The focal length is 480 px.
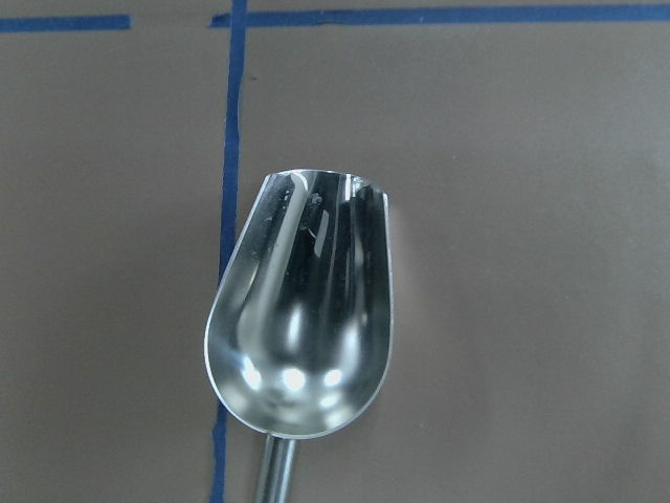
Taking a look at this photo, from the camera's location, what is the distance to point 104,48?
315mm

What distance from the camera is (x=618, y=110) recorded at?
281mm

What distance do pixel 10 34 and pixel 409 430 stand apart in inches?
14.35

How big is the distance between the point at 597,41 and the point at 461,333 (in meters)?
0.189

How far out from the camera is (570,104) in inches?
11.17

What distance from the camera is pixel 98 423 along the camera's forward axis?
0.309m

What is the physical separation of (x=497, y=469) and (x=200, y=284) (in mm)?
210

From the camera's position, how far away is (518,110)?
28.7 cm

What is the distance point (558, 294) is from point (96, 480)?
30.8 cm

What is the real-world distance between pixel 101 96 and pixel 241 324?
0.177 m

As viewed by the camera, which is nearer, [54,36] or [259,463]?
[259,463]

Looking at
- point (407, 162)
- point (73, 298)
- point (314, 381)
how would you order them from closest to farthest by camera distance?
point (314, 381)
point (407, 162)
point (73, 298)

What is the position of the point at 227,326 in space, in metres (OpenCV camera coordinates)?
(-0.061, 0.043, 0.272)

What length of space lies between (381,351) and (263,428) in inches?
2.99

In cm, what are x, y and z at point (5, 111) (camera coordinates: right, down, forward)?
(-22.0, -9.2, 32.1)

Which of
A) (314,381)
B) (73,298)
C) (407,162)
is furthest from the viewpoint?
(73,298)

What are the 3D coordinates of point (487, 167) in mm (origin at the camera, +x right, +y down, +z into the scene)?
(90, -49, 288)

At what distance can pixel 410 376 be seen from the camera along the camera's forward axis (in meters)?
0.288

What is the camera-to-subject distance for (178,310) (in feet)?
1.001

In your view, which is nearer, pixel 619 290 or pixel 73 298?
pixel 619 290

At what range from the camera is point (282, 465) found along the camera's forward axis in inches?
11.57

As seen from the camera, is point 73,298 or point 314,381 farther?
point 73,298

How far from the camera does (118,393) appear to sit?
30.8cm
